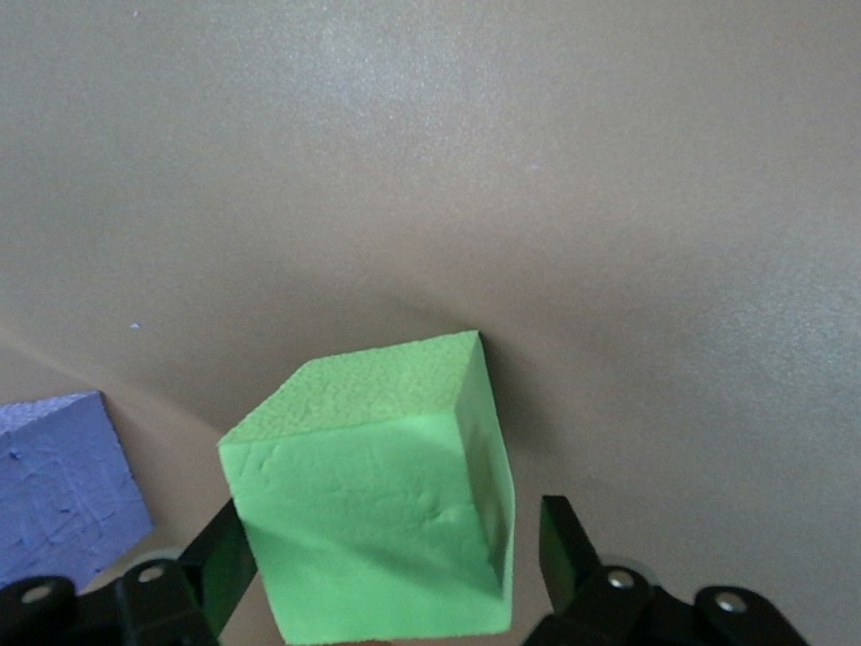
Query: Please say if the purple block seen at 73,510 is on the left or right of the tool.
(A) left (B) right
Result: (A) left
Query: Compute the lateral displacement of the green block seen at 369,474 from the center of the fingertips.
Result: Left by 0.5 cm
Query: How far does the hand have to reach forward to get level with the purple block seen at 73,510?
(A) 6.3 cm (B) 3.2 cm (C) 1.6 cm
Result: (C) 1.6 cm
